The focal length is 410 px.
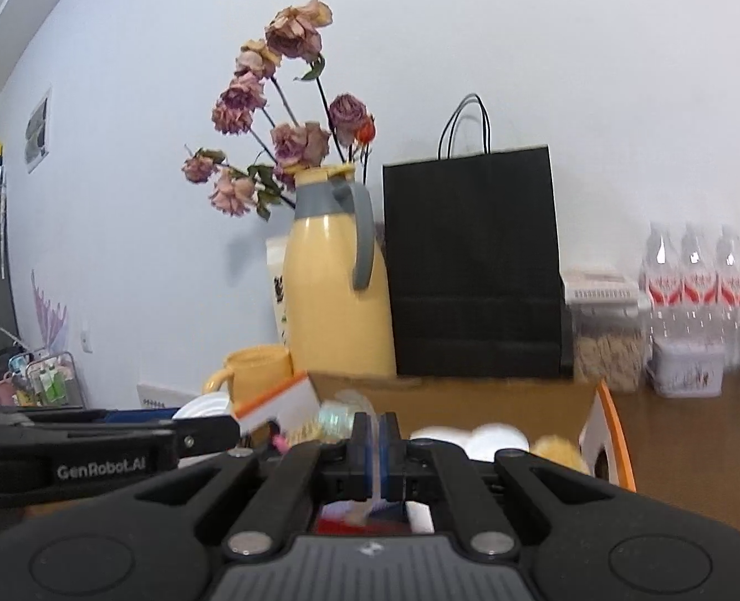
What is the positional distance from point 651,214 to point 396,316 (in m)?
0.440

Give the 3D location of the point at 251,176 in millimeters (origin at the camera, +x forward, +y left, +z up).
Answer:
(645, 195, 208)

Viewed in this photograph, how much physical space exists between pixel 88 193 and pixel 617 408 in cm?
159.8

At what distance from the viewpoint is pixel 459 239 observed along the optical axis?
566 mm

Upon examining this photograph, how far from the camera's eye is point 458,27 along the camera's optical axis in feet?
1.950

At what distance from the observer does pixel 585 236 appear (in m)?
0.578

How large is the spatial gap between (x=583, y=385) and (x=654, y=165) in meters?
0.407

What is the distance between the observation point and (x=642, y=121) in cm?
49.7

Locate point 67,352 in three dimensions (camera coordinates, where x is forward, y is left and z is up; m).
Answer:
(1.427, 1.311, -0.202)

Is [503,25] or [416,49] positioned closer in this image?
[503,25]

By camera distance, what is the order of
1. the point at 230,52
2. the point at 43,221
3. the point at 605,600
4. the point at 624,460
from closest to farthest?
the point at 605,600
the point at 624,460
the point at 230,52
the point at 43,221

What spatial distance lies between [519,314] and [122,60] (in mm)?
1397

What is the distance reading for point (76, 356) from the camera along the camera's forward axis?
1420 mm

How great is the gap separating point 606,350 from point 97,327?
60.53 inches

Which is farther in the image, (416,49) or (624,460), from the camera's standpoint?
(416,49)

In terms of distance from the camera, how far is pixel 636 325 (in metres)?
0.449

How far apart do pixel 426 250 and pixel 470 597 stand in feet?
1.857

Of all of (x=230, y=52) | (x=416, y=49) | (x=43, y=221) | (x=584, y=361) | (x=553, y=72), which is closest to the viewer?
(x=584, y=361)

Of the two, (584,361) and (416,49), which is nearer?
(584,361)

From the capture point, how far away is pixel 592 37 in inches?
19.66

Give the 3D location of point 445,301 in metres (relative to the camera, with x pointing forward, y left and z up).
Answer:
(0.586, -0.109, 0.000)

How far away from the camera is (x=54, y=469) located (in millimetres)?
87

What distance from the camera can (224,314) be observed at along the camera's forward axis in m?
0.948
